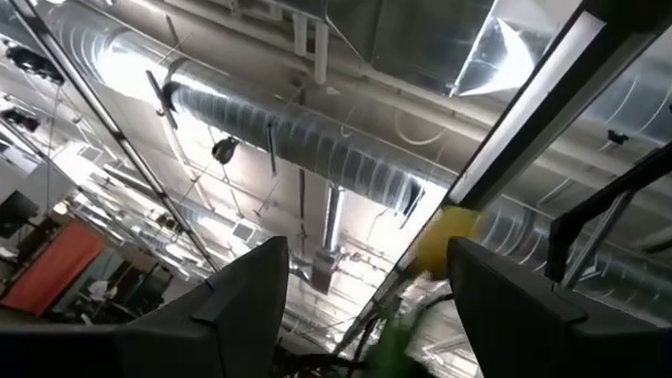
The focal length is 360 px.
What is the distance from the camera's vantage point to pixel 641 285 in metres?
2.408

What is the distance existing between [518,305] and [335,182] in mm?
2814

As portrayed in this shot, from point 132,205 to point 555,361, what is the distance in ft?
19.425

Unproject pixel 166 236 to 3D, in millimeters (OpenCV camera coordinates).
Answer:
(-2487, 702, 5284)

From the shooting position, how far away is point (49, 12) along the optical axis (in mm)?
2842

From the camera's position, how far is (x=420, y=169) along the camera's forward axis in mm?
2521

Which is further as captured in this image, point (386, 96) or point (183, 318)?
point (386, 96)

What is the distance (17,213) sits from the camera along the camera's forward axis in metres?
3.453

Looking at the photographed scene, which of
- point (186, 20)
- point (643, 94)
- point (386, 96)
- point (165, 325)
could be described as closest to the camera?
point (165, 325)

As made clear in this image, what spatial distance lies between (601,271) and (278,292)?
3.049 meters

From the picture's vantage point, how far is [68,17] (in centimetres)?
284.9

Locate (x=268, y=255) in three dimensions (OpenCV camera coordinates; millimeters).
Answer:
(-16, 16, 88)

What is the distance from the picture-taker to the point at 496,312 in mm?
78

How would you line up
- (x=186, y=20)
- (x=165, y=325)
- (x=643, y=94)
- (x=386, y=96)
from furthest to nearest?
(x=186, y=20), (x=386, y=96), (x=643, y=94), (x=165, y=325)

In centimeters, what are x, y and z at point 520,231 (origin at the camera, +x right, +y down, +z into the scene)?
(128.5, 29.3, 247.3)

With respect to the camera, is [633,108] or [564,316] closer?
[564,316]

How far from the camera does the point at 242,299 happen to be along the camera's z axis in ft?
0.222

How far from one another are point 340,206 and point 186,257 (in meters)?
2.927

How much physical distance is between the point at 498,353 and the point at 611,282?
3.079 m

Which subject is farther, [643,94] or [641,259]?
[641,259]

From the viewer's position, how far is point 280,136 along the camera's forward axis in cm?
272.8

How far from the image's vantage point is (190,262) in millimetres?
5336

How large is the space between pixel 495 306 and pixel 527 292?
1.1cm
